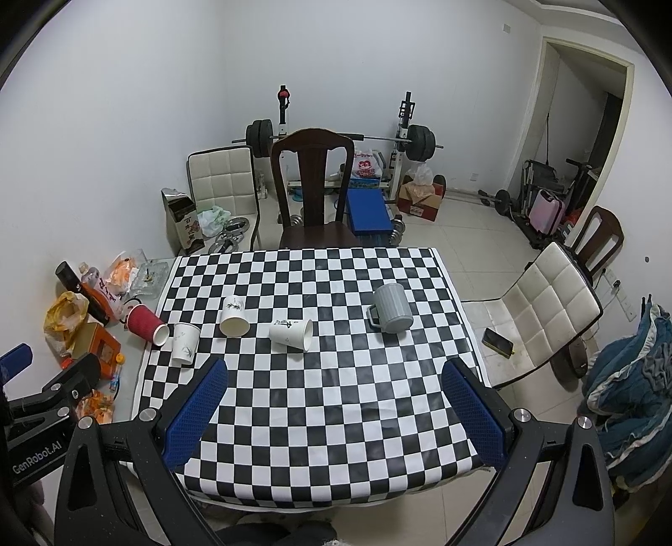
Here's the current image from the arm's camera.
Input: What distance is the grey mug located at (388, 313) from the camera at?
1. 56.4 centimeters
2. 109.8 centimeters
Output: 1.
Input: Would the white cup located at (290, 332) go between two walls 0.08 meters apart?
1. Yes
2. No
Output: 1.
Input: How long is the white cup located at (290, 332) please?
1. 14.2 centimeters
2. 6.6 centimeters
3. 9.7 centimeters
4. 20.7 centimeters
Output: 3.
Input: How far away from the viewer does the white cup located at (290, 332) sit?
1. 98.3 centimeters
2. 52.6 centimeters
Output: 2.
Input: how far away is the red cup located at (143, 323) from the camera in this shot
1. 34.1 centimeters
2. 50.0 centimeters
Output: 2.
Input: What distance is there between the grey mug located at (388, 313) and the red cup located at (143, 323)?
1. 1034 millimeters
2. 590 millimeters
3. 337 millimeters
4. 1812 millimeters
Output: 2.
